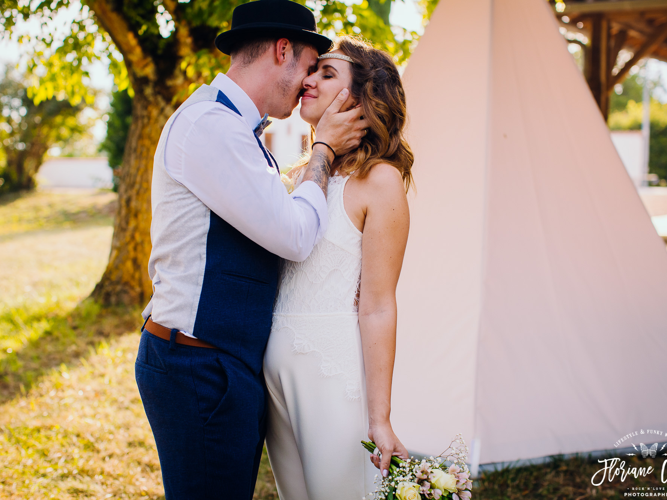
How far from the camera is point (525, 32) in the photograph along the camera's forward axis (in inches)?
114

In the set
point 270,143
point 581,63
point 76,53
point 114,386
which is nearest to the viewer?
point 114,386

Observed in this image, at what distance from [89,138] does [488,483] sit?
1420 inches

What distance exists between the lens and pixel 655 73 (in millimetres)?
47288

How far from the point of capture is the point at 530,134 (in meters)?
2.85

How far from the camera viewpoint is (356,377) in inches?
60.1

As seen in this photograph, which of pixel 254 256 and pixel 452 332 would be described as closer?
pixel 254 256

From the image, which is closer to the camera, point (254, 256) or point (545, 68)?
point (254, 256)

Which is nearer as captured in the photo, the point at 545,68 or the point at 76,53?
the point at 545,68

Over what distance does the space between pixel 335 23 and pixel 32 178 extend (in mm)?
19538

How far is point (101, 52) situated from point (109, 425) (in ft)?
13.8

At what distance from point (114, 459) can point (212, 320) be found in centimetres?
232

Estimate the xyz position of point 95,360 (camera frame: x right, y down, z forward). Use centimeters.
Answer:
(-218, 101, 453)

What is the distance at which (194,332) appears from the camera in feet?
4.46

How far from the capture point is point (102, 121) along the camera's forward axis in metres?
21.9

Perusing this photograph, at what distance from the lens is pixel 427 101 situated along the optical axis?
299 cm

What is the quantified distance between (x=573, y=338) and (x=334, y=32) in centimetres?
336

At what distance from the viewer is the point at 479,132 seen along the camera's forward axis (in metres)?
2.78

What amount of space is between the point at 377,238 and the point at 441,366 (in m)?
1.52

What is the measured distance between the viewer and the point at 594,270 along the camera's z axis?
290cm

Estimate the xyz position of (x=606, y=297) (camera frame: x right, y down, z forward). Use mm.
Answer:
(1620, 281, 2906)

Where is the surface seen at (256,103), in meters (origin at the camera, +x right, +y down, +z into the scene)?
(-0.25, -0.47, 1.59)

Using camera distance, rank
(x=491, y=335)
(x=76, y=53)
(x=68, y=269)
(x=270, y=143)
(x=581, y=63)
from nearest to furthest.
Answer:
(x=491, y=335) < (x=76, y=53) < (x=68, y=269) < (x=270, y=143) < (x=581, y=63)
